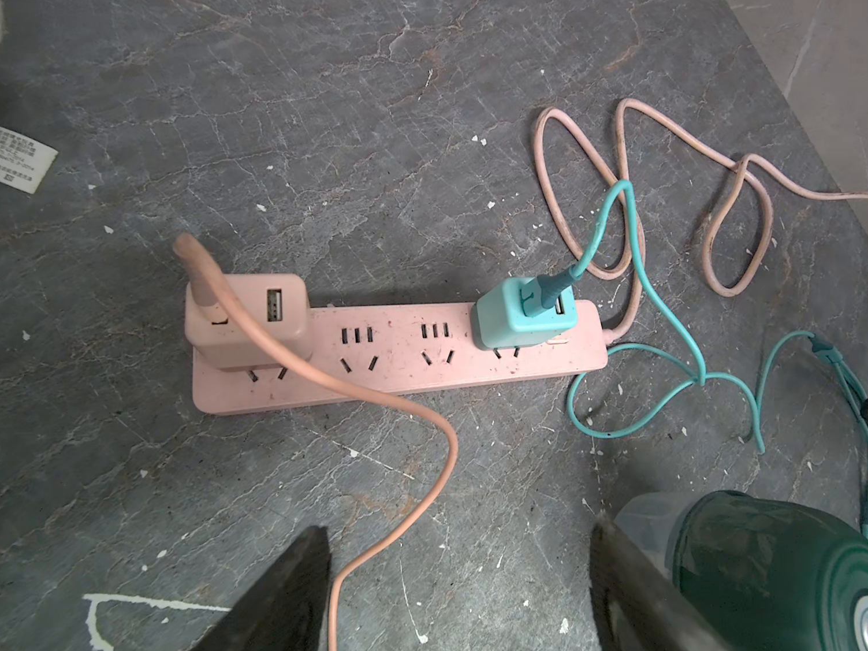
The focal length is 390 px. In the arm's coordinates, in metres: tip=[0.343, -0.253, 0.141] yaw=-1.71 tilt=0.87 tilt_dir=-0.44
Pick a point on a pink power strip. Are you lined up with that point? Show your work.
Pink power strip: at (400, 349)
Where the gripper would land if lowered straight down: (380, 513)
Gap right in the image ≈ 0.000 m
Gap up in the image ≈ 0.077 m
Image right, in the arm's axes = (cos(yaw), sin(yaw)) = (cos(-1.71), sin(-1.71)) = (-0.139, -0.990)
Image up, in the arm's axes = (-sin(yaw), cos(yaw)) = (0.990, -0.139)
Move = gap right × image right + gap up × image up = 0.000 × (-0.139, -0.990) + 0.077 × (0.990, -0.139) = (0.076, -0.011) m
Target = tip + move = (0.343, -0.253) + (0.076, -0.011) = (0.419, -0.264) m
Length of the move = √(0.076² + (-0.011)²) = 0.077 m
Lined up (within 0.02 m)? 0.077 ≥ 0.02, so no
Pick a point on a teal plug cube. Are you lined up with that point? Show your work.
Teal plug cube: at (504, 327)
Where the gripper would land if lowered straight down: (380, 513)
Gap right in the image ≈ 0.043 m
Gap up in the image ≈ 0.081 m
Image right, in the arm's axes = (cos(yaw), sin(yaw)) = (cos(-1.71), sin(-1.71)) = (-0.139, -0.990)
Image up, in the arm's axes = (-sin(yaw), cos(yaw)) = (0.990, -0.139)
Move = gap right × image right + gap up × image up = 0.043 × (-0.139, -0.990) + 0.081 × (0.990, -0.139) = (0.074, -0.054) m
Target = tip + move = (0.343, -0.253) + (0.074, -0.054) = (0.417, -0.307) m
Length of the move = √(0.074² + (-0.054)²) = 0.092 m
Lined up (within 0.02 m)? 0.092 ≥ 0.02, so no
